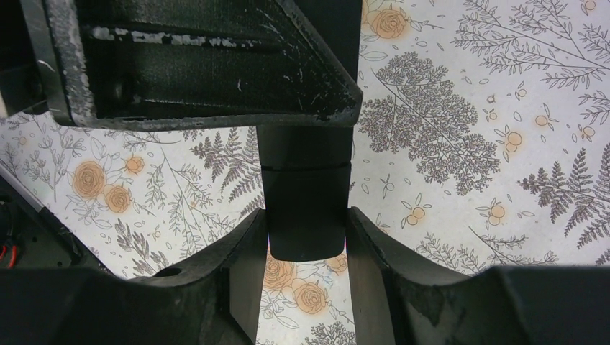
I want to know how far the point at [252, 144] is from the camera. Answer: 0.287 meters
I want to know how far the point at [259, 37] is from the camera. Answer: 0.088 meters
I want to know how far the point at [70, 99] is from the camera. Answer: 0.074 meters
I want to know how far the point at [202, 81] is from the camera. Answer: 0.089 meters
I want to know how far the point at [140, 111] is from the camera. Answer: 0.084 meters
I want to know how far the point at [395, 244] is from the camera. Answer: 0.097 meters
